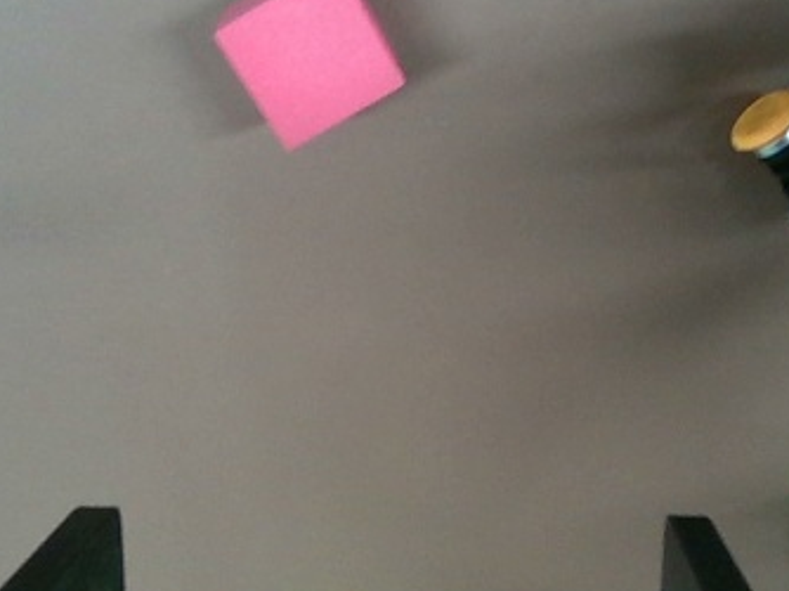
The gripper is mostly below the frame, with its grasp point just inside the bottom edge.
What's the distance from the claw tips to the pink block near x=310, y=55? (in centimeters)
25.9
